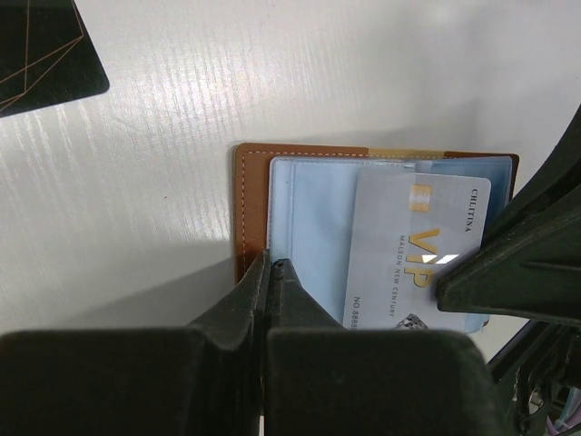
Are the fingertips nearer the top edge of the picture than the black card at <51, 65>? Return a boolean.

false

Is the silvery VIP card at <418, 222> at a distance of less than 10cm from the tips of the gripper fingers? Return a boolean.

true

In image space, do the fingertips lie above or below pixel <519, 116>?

below

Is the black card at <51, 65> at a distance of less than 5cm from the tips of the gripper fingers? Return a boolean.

false

